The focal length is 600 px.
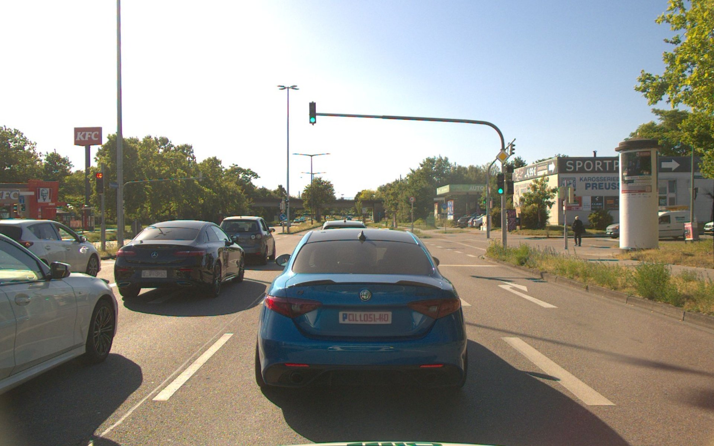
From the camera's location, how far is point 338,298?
468 cm

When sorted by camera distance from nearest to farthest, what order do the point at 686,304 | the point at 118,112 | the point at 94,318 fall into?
1. the point at 94,318
2. the point at 686,304
3. the point at 118,112

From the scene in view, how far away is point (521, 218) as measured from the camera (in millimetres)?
55860

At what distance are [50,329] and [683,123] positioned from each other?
18.0 m

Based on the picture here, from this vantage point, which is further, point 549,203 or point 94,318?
point 549,203

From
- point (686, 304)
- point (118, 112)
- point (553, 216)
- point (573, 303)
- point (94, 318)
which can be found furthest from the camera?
point (553, 216)

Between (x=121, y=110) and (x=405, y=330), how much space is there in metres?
23.9

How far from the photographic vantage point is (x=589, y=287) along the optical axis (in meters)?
13.9

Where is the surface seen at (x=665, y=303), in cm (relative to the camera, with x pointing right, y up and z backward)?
(535, -142, -1062)

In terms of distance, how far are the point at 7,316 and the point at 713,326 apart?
30.6ft

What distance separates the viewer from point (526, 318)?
964 cm

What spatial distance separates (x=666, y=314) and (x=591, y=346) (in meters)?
3.66

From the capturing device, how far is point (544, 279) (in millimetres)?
16375

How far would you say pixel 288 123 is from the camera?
6140cm

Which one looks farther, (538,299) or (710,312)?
(538,299)

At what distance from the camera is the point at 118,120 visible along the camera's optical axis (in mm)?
25609

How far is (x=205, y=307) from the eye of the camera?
1034 centimetres

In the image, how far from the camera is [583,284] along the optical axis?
14.2 meters

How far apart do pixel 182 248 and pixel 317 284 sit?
22.0ft

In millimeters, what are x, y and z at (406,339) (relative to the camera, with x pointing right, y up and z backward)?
(337, -884, -4629)

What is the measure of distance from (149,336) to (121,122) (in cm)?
1987

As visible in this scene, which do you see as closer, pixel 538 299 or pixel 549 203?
pixel 538 299

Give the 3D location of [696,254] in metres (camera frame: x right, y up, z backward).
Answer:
(10.06, -1.00, -18.09)
